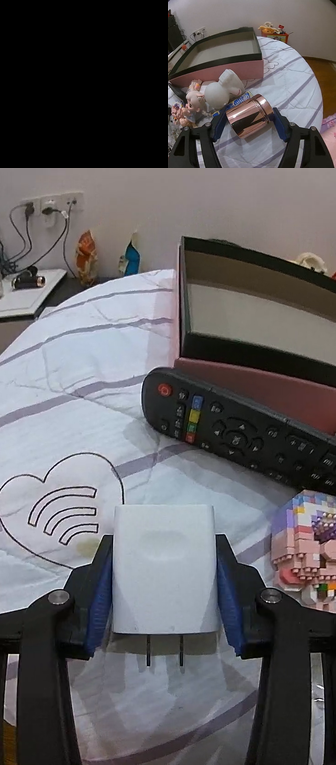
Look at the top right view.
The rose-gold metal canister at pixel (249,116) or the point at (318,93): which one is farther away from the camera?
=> point at (318,93)
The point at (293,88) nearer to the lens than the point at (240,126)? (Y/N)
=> N.
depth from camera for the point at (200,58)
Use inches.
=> 10.1
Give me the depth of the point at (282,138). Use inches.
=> 2.6
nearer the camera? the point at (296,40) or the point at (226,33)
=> point at (226,33)
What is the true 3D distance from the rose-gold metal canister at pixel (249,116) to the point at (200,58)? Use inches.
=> 11.7
